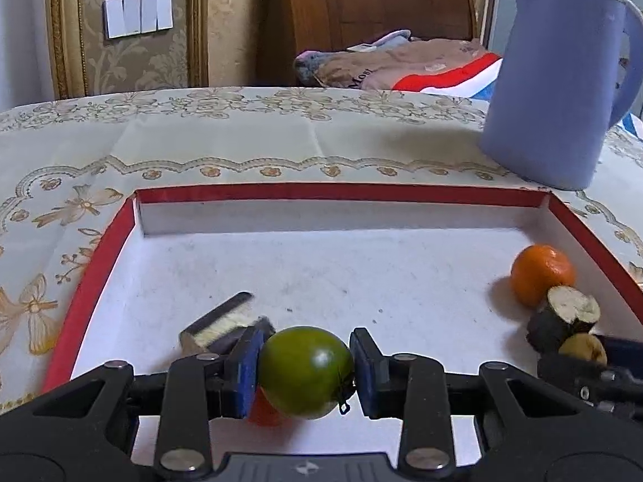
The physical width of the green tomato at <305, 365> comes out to three centimetres.
